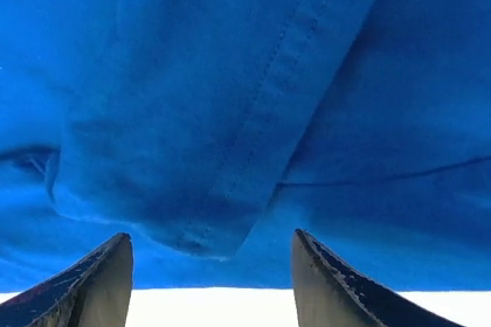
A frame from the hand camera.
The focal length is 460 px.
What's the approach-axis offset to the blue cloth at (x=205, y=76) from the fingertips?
4.2 cm
